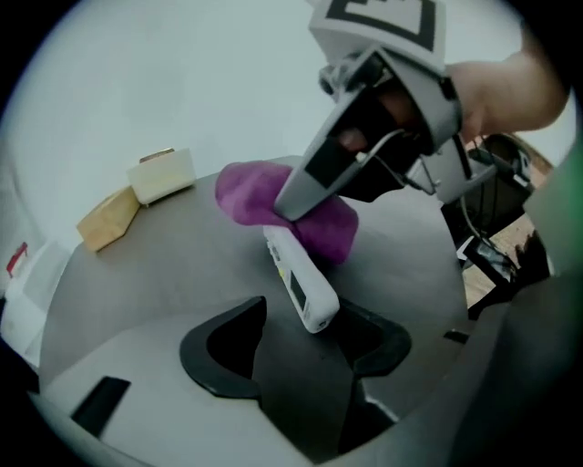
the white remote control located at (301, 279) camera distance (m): 0.08
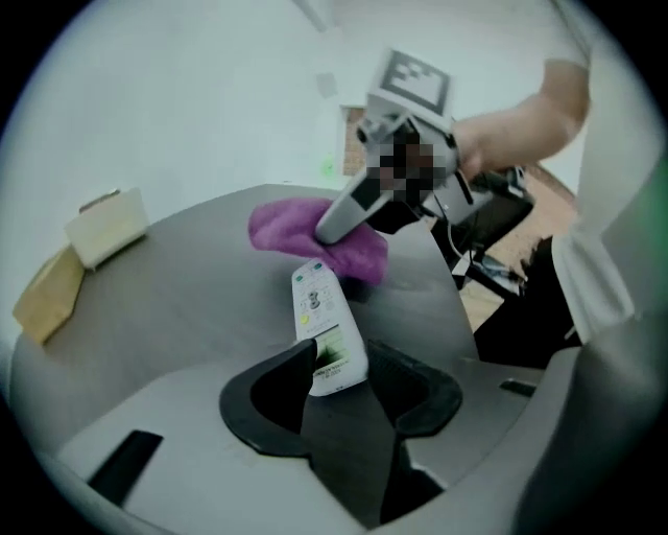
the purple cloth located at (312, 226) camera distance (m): 0.15
